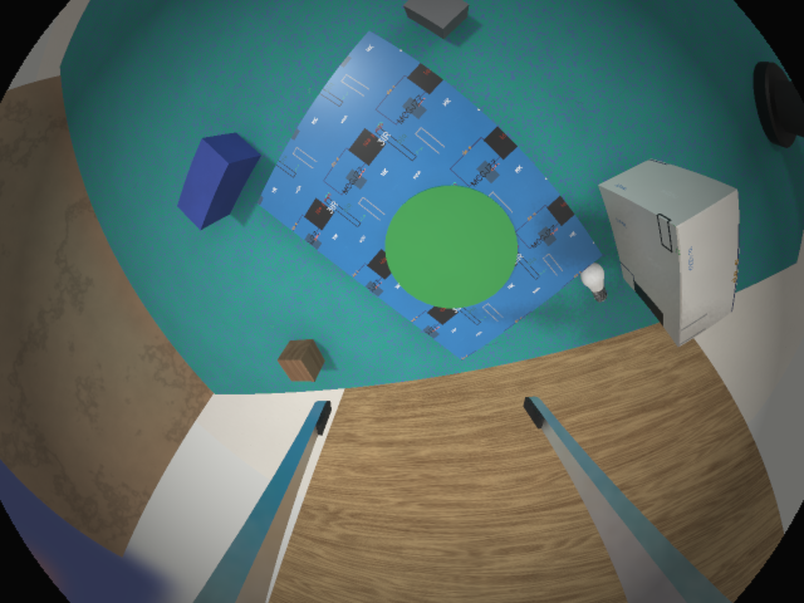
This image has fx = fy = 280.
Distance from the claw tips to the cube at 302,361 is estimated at 19.8 cm.
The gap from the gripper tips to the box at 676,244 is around 13.7 cm.
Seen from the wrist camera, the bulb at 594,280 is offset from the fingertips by 13.4 cm to the right.
